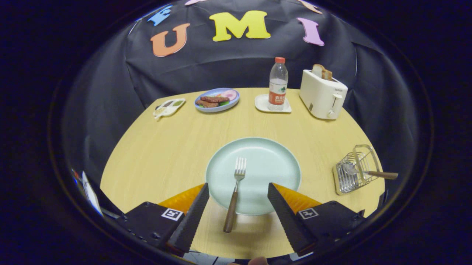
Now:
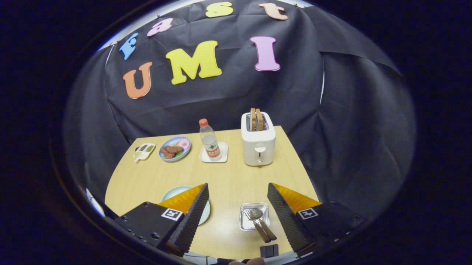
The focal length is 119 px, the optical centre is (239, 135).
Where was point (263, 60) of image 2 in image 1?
[310, 35]
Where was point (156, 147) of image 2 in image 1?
[188, 101]
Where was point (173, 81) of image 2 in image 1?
[215, 39]
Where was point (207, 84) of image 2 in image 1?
[254, 45]
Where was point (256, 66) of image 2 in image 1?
[304, 38]
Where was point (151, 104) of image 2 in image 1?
[182, 61]
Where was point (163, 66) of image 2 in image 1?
[205, 25]
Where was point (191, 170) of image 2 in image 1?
[248, 121]
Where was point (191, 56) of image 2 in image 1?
[239, 19]
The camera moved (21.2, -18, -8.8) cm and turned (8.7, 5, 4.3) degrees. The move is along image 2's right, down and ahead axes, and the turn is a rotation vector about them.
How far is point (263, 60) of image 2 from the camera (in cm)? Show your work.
Match in image 1: (310, 35)
Lens distortion: too large to triangulate
Depth ≈ 58.4 cm
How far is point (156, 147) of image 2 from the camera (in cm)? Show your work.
Match in image 1: (188, 101)
Lens distortion: too large to triangulate
Depth ≈ 64.5 cm
